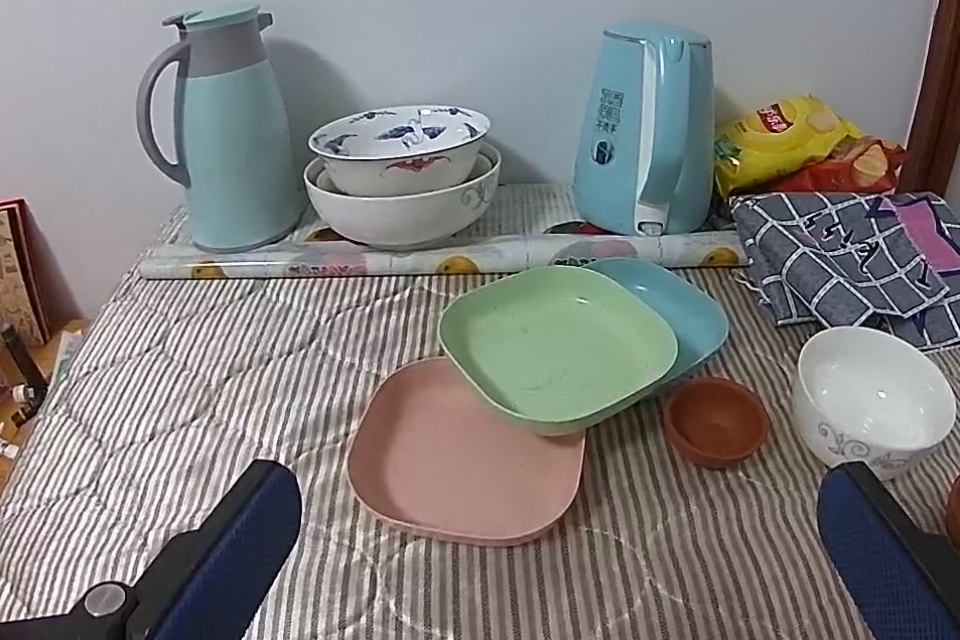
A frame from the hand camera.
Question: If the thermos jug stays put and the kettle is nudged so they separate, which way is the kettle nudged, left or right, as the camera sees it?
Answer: right

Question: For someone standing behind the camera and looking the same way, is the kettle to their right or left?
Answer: right

